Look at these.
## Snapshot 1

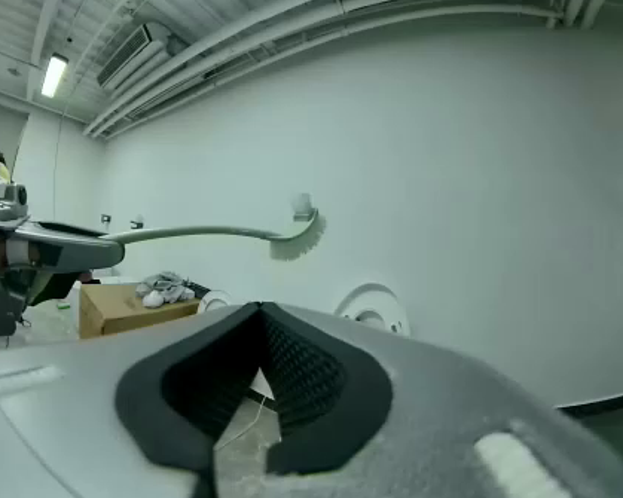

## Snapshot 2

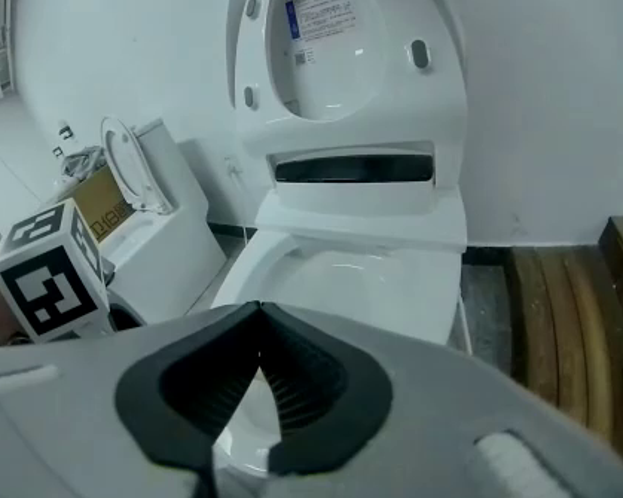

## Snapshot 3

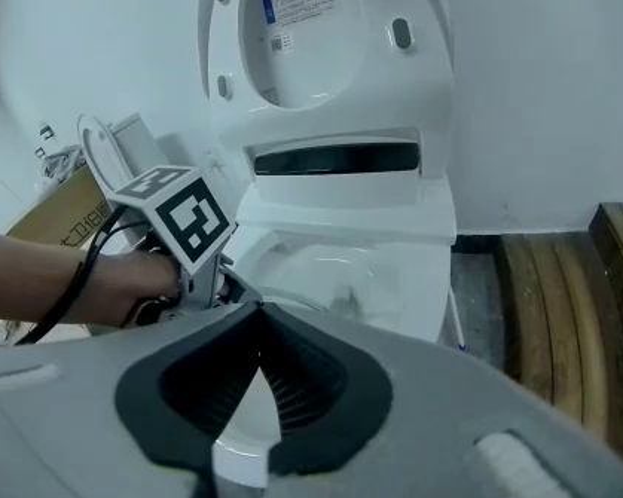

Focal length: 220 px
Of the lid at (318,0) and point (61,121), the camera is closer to the lid at (318,0).
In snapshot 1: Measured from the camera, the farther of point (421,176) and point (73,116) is point (73,116).
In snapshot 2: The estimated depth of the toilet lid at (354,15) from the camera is 0.8 ft.
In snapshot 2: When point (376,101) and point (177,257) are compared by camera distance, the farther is point (177,257).
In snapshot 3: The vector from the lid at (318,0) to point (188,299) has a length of 1.5 ft.
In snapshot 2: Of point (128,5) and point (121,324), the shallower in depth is point (121,324).
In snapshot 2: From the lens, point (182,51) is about 1.4 ft away.
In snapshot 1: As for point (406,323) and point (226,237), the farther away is point (226,237).
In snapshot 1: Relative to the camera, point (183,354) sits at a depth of 0.2 ft.
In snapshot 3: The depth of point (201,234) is 0.5 ft.
